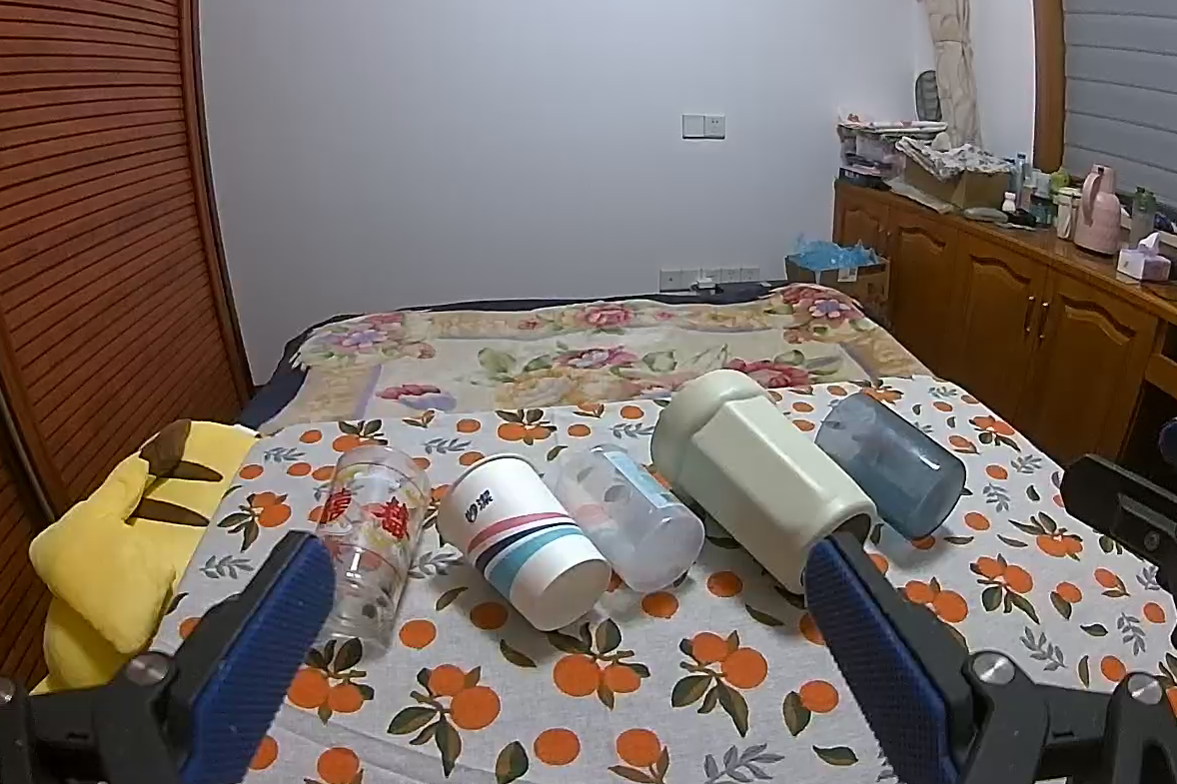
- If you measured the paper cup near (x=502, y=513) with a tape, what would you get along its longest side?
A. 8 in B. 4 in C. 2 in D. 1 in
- B
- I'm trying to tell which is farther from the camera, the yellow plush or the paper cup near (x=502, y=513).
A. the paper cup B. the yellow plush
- B
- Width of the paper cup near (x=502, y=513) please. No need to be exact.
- 2 in
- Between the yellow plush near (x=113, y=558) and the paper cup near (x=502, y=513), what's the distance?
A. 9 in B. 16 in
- B
